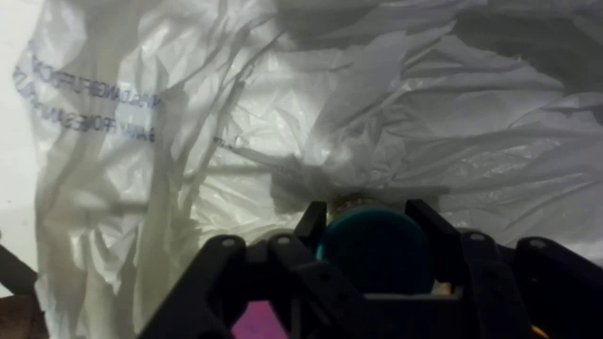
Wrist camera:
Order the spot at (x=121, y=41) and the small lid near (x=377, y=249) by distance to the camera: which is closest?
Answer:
the spot at (x=121, y=41)
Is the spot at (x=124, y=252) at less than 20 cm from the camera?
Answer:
yes
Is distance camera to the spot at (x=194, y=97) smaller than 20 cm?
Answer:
yes
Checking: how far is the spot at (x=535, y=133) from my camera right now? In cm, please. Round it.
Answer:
17 cm
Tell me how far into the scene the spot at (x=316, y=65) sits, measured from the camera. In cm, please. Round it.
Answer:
16 cm
